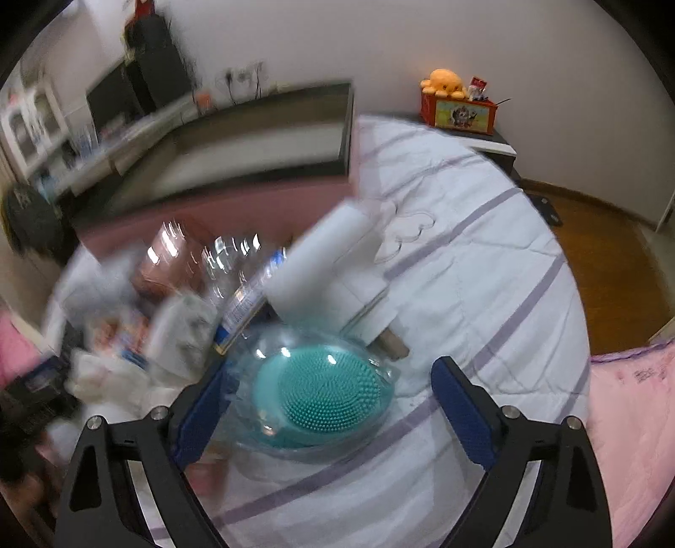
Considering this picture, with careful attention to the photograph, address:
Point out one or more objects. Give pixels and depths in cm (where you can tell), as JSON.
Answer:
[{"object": "clear case", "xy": [325, 396]}, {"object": "pink box", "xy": [236, 202], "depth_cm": 14.2}]

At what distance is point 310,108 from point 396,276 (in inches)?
10.68

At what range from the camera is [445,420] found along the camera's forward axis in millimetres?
98

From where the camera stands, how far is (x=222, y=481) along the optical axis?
0.308ft

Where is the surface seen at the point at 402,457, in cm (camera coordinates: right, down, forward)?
(3.0, 7.3, 9.3)

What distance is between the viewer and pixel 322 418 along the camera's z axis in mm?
89

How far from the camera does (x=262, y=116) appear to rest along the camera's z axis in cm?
28.9

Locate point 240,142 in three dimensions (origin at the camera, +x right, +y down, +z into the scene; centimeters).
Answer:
(-12.8, -20.5, 30.5)

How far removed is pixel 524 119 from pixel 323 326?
1.605m

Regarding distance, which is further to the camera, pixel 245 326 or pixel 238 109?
pixel 238 109

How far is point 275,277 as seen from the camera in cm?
11.0

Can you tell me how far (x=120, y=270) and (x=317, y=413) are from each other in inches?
6.40

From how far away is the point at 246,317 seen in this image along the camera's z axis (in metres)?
0.130

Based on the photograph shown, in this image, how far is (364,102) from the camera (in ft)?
3.441

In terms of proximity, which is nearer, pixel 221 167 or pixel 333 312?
pixel 333 312

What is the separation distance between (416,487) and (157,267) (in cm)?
18.4

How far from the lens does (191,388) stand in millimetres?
81

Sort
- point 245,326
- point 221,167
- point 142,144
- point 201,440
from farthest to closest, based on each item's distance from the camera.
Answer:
1. point 142,144
2. point 221,167
3. point 245,326
4. point 201,440
